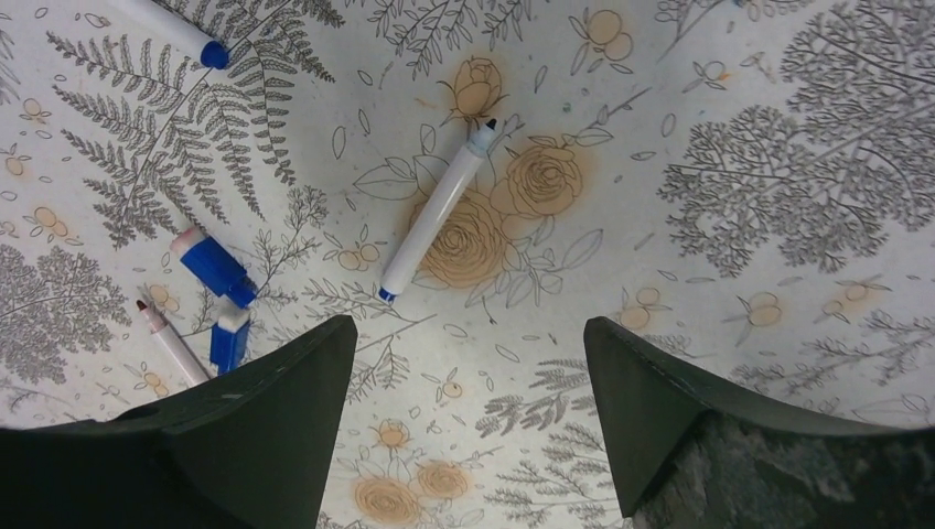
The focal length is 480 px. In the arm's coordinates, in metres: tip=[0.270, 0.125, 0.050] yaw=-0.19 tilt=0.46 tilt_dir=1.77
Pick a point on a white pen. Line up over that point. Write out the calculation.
White pen: pixel (472, 154)
Where the gripper would land: (492, 265)
Error right in the image ≈ -0.007 m
Error up in the image ≈ 0.045 m
Image right, in the arm's axes = (cos(yaw), sin(yaw)) = (cos(-0.19), sin(-0.19)) = (0.982, -0.189)
Image up, in the arm's axes = (-sin(yaw), cos(yaw)) = (0.189, 0.982)
Move = error right × image right + error up × image up = -0.007 × (0.982, -0.189) + 0.045 × (0.189, 0.982) = (0.002, 0.046) m
Target = tip + move = (0.270, 0.125) + (0.002, 0.046) = (0.272, 0.171) m
Length of the move = √(0.002² + 0.046²) = 0.046 m
Lined up before moving (within 0.02 m)? 0.046 ≥ 0.02, so no
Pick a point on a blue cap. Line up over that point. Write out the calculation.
Blue cap: pixel (215, 57)
Where the gripper would land: (492, 265)
Error right in the image ≈ -0.097 m
Error up in the image ≈ 0.077 m
Image right, in the arm's axes = (cos(yaw), sin(yaw)) = (cos(-0.19), sin(-0.19)) = (0.982, -0.189)
Image up, in the arm's axes = (-sin(yaw), cos(yaw)) = (0.189, 0.982)
Move = error right × image right + error up × image up = -0.097 × (0.982, -0.189) + 0.077 × (0.189, 0.982) = (-0.081, 0.094) m
Target = tip + move = (0.270, 0.125) + (-0.081, 0.094) = (0.189, 0.219) m
Length of the move = √((-0.081)² + 0.094²) = 0.124 m
Lined up before moving (within 0.02 m)? 0.124 ≥ 0.02, so no
